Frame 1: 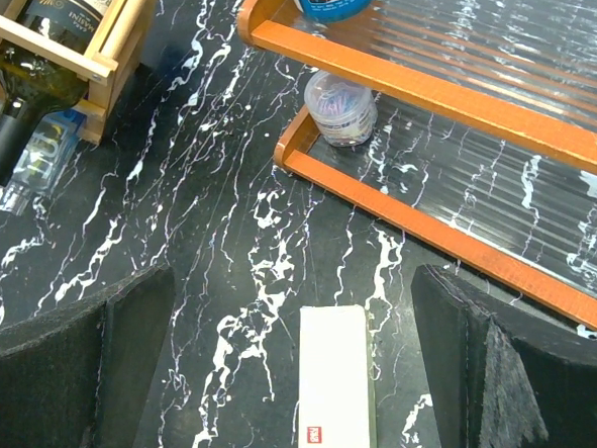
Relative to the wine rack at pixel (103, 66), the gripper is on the right.
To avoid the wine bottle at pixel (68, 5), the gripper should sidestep right.
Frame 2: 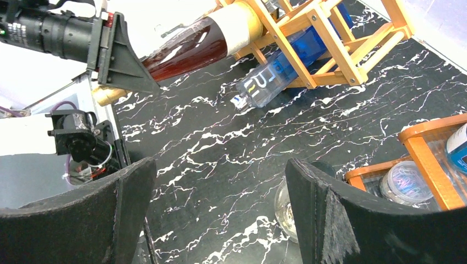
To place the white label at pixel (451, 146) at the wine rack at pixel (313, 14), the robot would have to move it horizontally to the left in the image.
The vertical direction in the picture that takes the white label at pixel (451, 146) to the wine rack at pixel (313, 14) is up.
